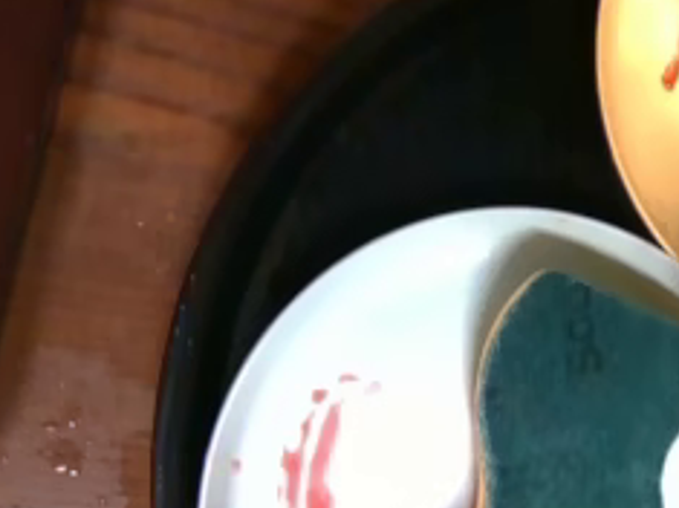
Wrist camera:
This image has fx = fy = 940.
**Question:** The spot at (333, 278) — depth in centimetres?
**Answer:** 27.4

**Question:** Say how far the spot at (212, 15) is from the spot at (613, 246). [centimetres]
**Answer:** 14.3

**Question:** What's the z-distance of the spot at (85, 73) from the camera in centimetres?
**Answer:** 29.5

**Question:** What's the distance from my viewpoint to the spot at (284, 376) in centimetres?
**Answer:** 27.8

**Question:** Using depth, how far is the spot at (85, 73) from the spot at (333, 278) in centimetres?
**Answer:** 9.8

**Question:** Does the gap between the lens and the spot at (212, 15) exceed 23 centimeters?
**Answer:** yep

